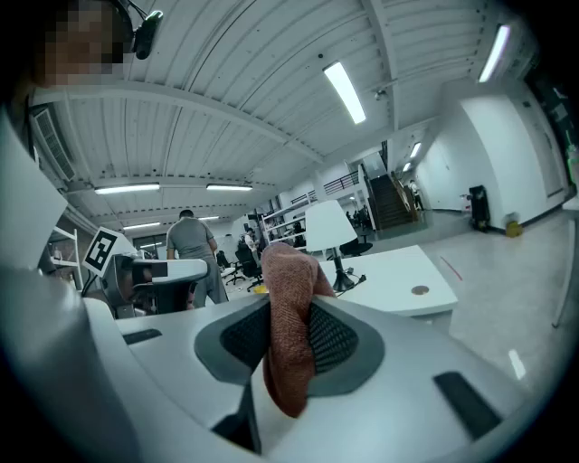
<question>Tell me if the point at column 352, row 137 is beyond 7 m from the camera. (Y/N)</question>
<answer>N.</answer>
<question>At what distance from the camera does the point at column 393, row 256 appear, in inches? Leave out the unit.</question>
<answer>26.1</answer>
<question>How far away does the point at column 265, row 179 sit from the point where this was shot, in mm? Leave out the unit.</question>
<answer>4090</answer>
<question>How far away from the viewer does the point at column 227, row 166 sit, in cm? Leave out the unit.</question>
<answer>284.2</answer>
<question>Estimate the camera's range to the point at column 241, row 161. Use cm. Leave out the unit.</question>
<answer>281.6</answer>
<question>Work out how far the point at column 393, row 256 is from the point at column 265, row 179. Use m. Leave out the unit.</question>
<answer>4.064</answer>
